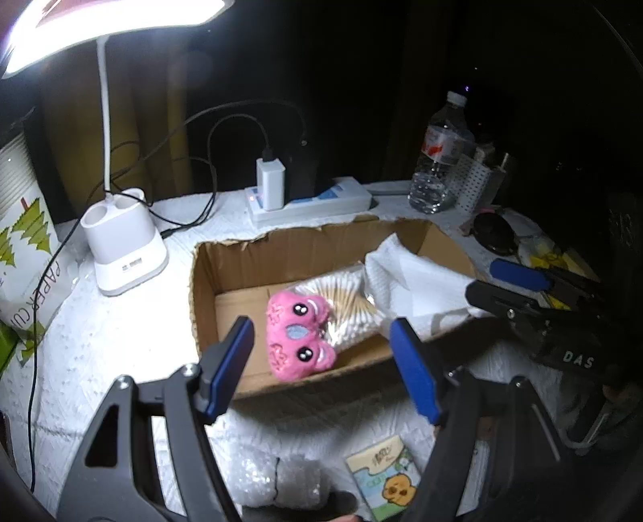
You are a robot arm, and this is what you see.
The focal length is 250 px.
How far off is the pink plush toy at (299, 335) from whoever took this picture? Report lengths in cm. About 18.3 cm.
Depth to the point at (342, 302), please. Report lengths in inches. The camera is 8.6 in from the point at (342, 302).
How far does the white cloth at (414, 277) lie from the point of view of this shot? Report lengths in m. It's roughly 0.228 m from the lens.
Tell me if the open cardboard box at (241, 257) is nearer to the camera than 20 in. yes
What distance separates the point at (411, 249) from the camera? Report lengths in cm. Its depth is about 29.4 cm.
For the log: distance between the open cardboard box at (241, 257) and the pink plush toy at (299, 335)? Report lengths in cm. ~8.9 cm
